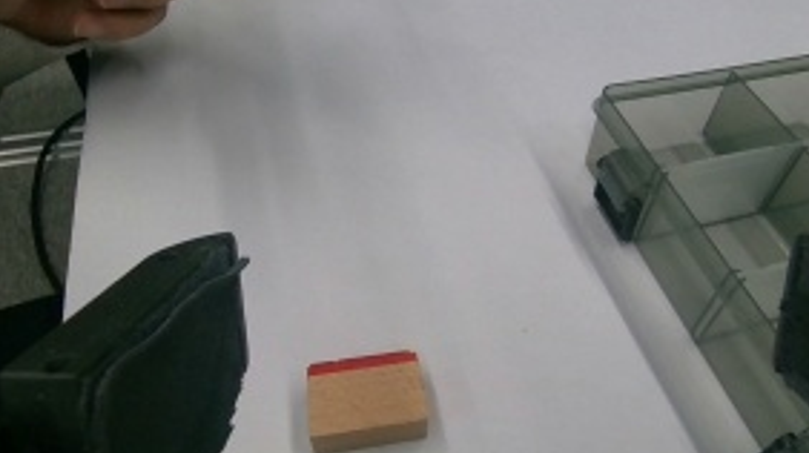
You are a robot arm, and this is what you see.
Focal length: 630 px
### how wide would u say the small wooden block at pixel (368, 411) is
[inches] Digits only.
1.3

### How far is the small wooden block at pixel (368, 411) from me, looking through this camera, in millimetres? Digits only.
187

